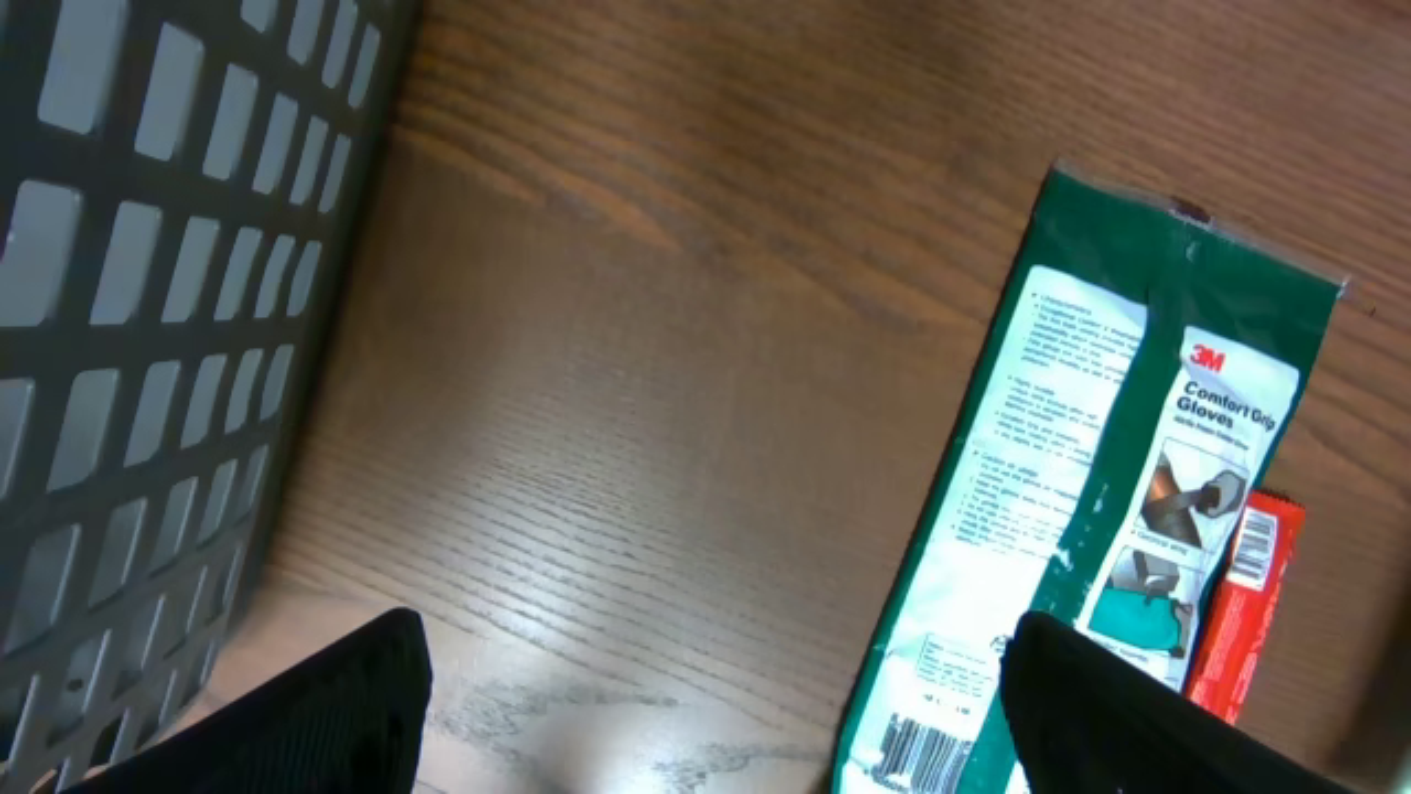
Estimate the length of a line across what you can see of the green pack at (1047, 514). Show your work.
Real size: about 12.3 cm
Edges: (937, 473), (1211, 576)
Size in the image = sqrt((1211 - 937)^2 + (576 - 473)^2) = 293 px
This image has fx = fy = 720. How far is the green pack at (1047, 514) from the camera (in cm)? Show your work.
Depth = focal length * real size / size in the image = 720 * 12.3 / 293 = 30.2 cm
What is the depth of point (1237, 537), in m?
0.30
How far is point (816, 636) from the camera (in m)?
0.31
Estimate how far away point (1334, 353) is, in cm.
30.6
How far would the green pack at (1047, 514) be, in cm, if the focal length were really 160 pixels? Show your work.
Depth = focal length * real size / size in the image = 160 * 12.3 / 293 = 6.7 cm
